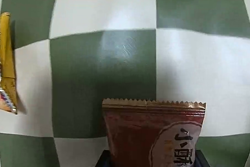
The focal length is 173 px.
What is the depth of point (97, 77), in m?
0.12
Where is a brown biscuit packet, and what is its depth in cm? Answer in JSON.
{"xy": [153, 158], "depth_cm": 9.8}
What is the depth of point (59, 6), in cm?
11.8
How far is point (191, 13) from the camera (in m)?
0.12
